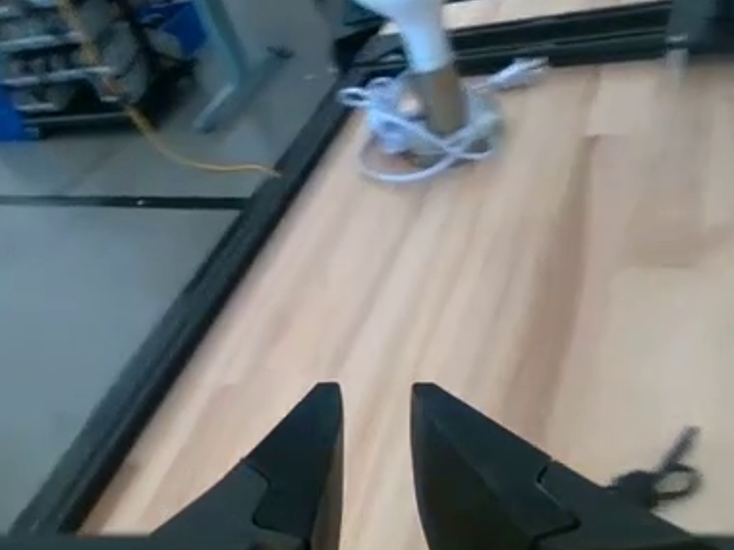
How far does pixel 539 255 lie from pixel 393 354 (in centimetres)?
12.9

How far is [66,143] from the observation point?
126.04 inches

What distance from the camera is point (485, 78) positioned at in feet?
2.17

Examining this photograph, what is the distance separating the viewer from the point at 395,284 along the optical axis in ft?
1.59

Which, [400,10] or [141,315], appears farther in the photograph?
[141,315]

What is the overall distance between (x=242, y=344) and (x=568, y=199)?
277 mm

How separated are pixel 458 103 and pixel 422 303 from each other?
0.21 m

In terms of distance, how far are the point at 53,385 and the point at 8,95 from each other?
211.1cm

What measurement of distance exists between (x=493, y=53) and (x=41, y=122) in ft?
10.63

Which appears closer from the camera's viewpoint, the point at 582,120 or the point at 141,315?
the point at 582,120

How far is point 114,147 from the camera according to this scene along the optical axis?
3003 mm

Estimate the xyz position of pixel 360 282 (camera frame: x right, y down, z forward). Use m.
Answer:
(-0.006, 0.007, 0.497)

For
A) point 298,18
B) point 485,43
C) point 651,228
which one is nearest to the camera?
point 651,228

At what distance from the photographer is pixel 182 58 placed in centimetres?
316.9

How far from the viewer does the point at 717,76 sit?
552mm

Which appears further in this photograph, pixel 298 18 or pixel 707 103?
pixel 298 18

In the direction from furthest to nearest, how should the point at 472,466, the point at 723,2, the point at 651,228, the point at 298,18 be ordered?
1. the point at 298,18
2. the point at 723,2
3. the point at 651,228
4. the point at 472,466

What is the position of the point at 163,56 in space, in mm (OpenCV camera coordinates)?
(-1012, -1078, 3079)

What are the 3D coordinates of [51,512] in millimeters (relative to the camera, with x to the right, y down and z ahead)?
(-212, 159, 396)

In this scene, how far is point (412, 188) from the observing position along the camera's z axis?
0.57 m

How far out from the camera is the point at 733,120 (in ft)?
1.67

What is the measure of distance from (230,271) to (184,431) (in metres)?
0.15

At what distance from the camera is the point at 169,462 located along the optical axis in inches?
16.61
